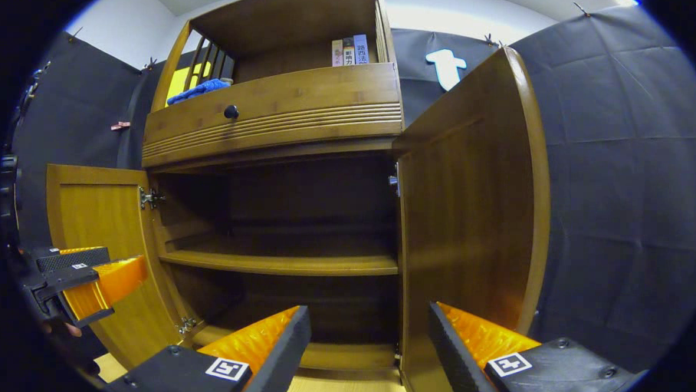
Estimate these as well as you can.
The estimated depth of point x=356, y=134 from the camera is three hundred seventy-three millimetres.
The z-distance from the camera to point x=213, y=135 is three hundred ninety-seven millimetres.
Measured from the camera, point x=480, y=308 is one hundred thirty-two millimetres away.
